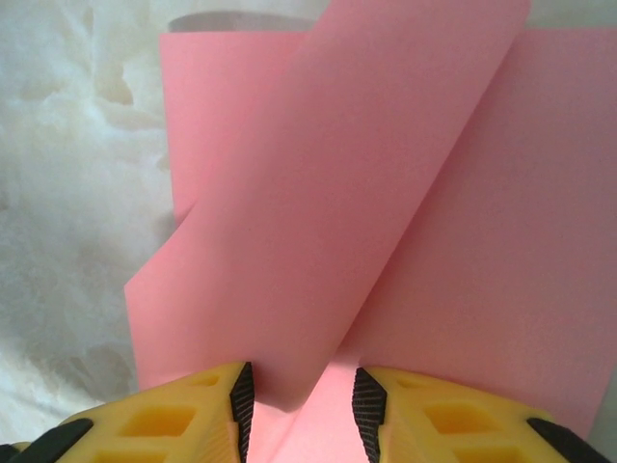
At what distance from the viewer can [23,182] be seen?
0.133 meters

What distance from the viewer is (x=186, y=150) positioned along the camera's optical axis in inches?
3.69

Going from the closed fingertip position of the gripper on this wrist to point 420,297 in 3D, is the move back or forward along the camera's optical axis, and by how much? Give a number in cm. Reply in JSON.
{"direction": "back", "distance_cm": 1.9}

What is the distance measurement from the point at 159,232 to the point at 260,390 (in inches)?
2.03

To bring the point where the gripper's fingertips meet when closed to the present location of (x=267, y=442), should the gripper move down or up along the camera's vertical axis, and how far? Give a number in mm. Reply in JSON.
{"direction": "down", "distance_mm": 24}

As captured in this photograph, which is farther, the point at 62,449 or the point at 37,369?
the point at 37,369

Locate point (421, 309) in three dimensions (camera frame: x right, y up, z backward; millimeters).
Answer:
(22, -15, -75)

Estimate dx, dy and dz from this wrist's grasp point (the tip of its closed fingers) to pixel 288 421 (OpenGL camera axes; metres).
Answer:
(-0.006, -0.015, -0.008)

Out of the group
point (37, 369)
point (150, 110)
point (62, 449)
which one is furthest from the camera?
point (37, 369)

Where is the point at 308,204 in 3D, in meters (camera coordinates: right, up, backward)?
(0.000, 0.006, -0.077)

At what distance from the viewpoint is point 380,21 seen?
0.062 metres

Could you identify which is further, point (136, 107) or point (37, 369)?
point (37, 369)

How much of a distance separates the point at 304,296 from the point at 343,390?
0.027m

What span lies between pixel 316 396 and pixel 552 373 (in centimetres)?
5.4

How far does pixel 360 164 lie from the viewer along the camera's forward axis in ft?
0.230

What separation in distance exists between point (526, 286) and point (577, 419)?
1.08 inches

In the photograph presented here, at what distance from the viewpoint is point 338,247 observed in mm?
77

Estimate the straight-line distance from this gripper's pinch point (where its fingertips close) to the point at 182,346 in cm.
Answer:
3.7

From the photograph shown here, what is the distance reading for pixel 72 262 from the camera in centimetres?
13.4

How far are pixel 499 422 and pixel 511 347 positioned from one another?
13 mm

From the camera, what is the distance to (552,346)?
0.066 metres

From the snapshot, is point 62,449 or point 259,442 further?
point 259,442

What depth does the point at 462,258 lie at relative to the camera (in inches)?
2.69

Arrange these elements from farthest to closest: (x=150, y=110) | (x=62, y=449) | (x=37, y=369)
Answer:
(x=37, y=369), (x=150, y=110), (x=62, y=449)

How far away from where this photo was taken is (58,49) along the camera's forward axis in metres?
0.105

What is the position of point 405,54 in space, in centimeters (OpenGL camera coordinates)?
(1.6, 3.0, -6.2)

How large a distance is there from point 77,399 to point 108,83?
0.460ft
